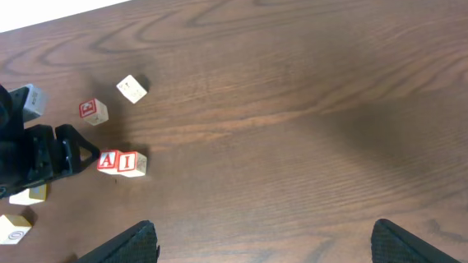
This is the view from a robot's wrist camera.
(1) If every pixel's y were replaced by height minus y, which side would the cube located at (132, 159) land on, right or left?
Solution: left
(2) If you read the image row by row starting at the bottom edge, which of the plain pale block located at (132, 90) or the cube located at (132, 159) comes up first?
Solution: the cube
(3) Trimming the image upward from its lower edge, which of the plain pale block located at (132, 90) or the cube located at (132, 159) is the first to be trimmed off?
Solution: the cube
